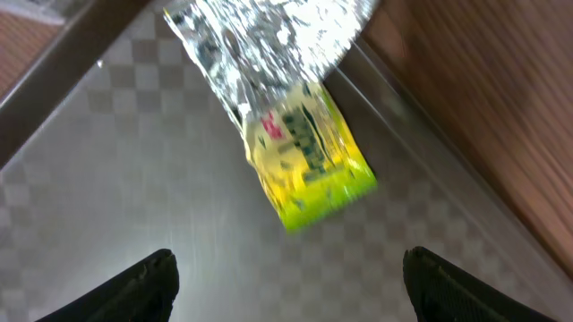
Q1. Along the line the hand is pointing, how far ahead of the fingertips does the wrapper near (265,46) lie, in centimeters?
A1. 8.4 cm.

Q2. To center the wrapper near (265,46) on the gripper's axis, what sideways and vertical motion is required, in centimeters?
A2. The gripper should go 1.1 cm to the left and 6.0 cm up.

